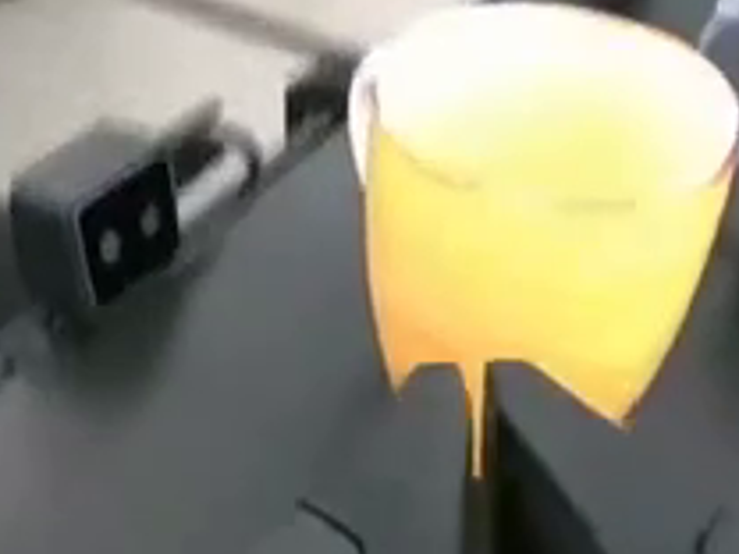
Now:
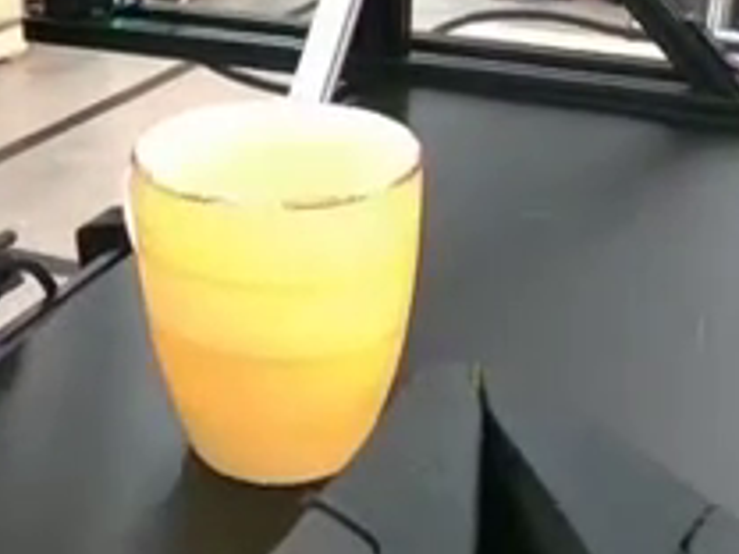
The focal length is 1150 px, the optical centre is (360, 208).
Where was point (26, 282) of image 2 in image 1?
[229, 160]
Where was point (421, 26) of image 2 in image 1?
out of view
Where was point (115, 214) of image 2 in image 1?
[327, 68]
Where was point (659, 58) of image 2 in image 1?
out of view
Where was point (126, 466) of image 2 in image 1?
[320, 419]
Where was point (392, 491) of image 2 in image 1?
on the gripper
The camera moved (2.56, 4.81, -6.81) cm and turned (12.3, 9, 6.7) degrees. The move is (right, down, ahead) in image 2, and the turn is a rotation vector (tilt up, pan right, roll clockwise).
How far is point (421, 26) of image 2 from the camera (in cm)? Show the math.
In image 1: out of view, so can't triangulate
Estimated depth ≈ 81.5 cm
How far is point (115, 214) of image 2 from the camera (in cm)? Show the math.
In image 1: (327, 68)
Lens distortion: small
With the camera's turn undone = (327, 68) rotated by (-12.3, -9, -6.7) degrees = (142, 331)
Disparity in y = 331 − 214 = 117 px
Pixels from centre = 331 − 208 = 123 px
Depth = (focal length × move down − pixels from centre × move ahead) / disparity = (1150 × 4.81 − 123 × (-6.81)) / 117 = (5531.5 − (-837.63)) / 117 = 6369.13 / 117 = 54.4 cm
